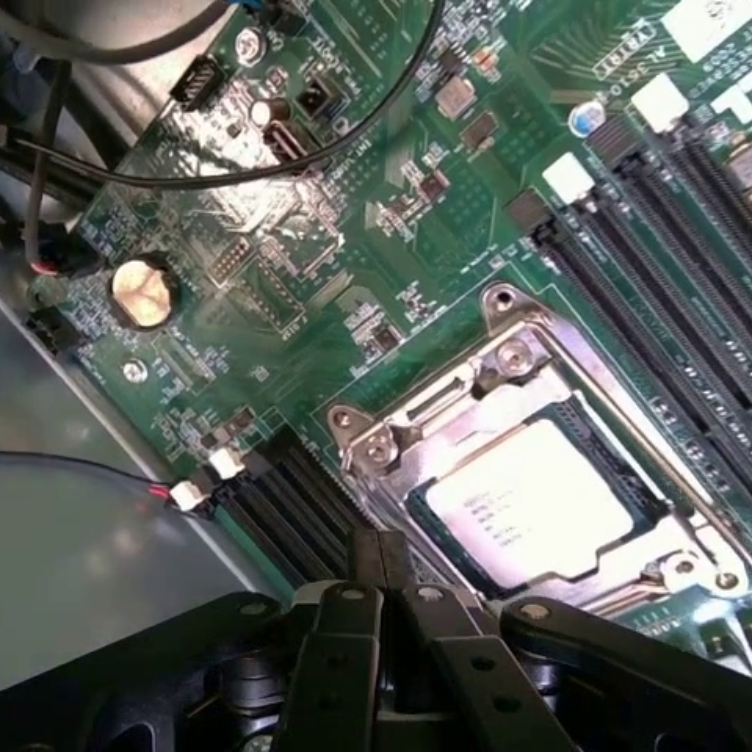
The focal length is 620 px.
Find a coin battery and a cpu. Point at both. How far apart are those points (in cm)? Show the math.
Coin battery: pixel (143, 290), depth: about 18.2 cm
Cpu: pixel (544, 497), depth: about 16.1 cm
Difference across the image: about 12.5 cm
Depth difference = 18.2 - 16.1 = 2.1 cm
Total distance = sqrt(difference across the image^2 + depth difference^2) = sqrt(12.5^2 + 2.1^2) = 12.7 cm
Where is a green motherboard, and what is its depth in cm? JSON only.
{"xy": [301, 234], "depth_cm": 16.6}
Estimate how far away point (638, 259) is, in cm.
13.9
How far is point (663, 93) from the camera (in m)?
0.114
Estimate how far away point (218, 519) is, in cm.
20.9
